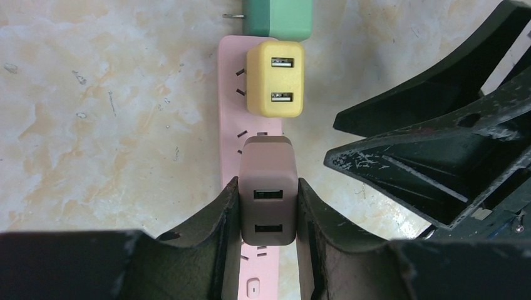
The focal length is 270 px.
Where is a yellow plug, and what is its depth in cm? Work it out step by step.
Location: (275, 59)
Edges: (274, 40), (274, 117)
Size in pixels = 117 - 40 = 77 px
Real size: about 3.9 cm
Distance from the camera = focal length * real size / size in pixels = 270 * 3.9 / 77 = 13.7 cm
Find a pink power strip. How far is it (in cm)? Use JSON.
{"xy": [242, 125], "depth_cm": 18.8}
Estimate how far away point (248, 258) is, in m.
0.212
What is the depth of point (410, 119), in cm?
18.7
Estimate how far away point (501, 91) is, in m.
0.114
